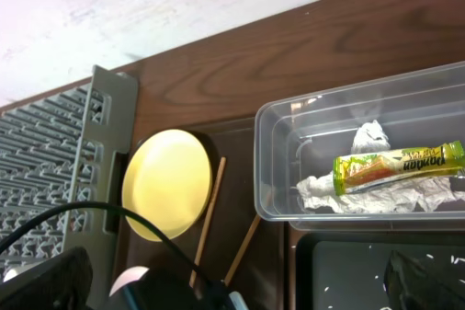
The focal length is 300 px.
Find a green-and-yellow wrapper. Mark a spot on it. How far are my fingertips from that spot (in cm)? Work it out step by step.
Where the fingertips would meet: pixel (233, 273), depth ≈ 9.5 cm
Green-and-yellow wrapper: pixel (370, 169), depth ≈ 33.4 cm
Ahead = object depth - fingertip depth = 33.4 - 9.5 = 23.9 cm
Right of the fingertips ≈ 15.3 cm
Down from the fingertips ≈ -2.9 cm
Straight-line distance = √(ahead² + right² + down²) = √(23.9² + 15.3² + (-2.9)²) = 28.5 cm
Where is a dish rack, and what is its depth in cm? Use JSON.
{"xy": [39, 155], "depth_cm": 66.3}
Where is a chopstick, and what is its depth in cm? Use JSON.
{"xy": [223, 160], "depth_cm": 46.9}
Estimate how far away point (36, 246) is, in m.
0.620
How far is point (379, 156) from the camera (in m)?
0.333
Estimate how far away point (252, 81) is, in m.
0.484
